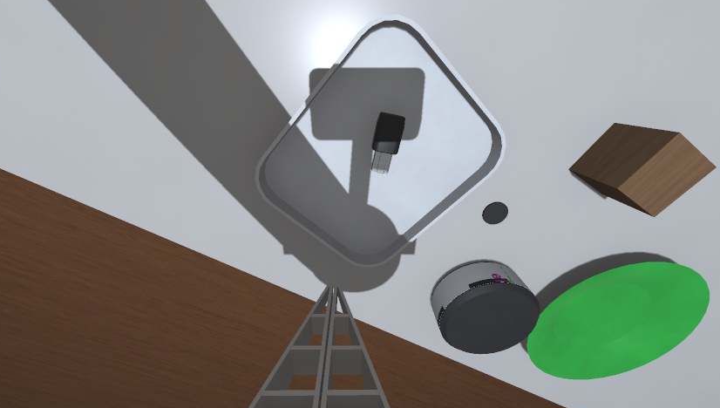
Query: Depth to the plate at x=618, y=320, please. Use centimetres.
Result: 26.4
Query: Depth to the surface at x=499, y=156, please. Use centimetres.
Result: 17.5
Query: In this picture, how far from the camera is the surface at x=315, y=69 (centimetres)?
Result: 16.2
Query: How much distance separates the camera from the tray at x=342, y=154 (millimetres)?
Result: 183
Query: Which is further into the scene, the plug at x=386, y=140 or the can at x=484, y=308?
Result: can
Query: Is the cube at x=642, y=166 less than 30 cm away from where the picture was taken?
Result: Yep.
